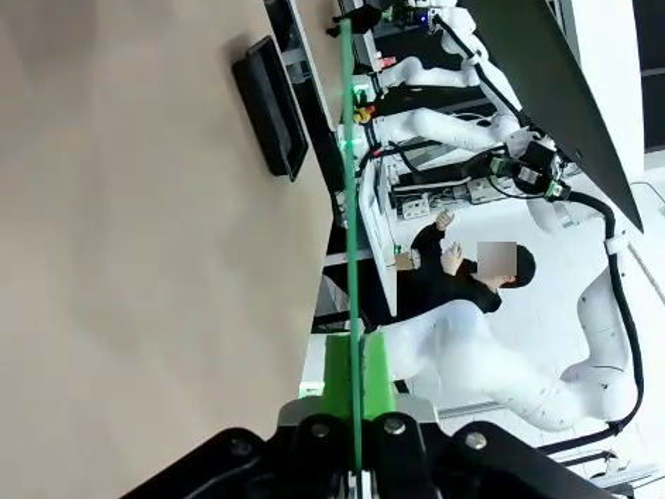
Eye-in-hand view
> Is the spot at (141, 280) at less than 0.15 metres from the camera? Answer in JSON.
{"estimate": false}
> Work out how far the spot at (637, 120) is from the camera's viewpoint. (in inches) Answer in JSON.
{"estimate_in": 165.8}
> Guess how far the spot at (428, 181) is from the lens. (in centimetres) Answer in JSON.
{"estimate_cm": 531.3}
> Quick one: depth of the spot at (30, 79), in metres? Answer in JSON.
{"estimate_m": 0.269}
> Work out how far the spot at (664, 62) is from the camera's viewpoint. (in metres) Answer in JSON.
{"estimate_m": 3.864}
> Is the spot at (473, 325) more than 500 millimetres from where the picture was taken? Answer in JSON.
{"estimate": true}
